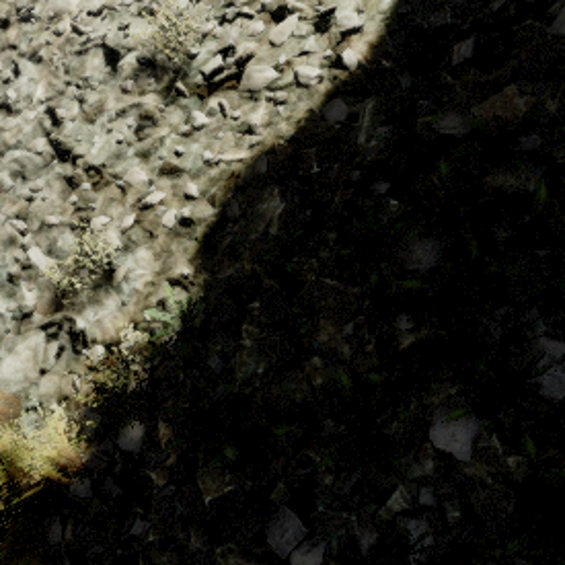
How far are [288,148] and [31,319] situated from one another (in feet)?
4.78

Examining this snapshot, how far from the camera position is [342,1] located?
316cm

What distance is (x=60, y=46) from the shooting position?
3.86m

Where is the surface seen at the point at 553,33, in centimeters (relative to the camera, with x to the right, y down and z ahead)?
(103, -94, 264)

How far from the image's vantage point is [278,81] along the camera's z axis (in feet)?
10.2

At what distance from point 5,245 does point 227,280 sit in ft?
4.49

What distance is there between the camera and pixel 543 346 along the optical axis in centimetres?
217

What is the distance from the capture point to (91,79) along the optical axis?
3.64 m

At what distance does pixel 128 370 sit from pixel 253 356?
591 millimetres

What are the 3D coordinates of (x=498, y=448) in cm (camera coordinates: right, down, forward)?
(68, 54, 211)

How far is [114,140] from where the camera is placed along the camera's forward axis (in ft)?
11.1

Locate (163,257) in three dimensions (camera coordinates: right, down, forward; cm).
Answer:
(-55, -10, 295)

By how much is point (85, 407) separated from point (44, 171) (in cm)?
141

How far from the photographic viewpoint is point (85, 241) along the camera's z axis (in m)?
3.04

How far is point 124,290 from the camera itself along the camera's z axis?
9.70 ft

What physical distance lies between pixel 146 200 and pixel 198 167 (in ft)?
0.94

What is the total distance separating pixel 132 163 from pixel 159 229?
1.47ft

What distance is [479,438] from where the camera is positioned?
2.14 meters
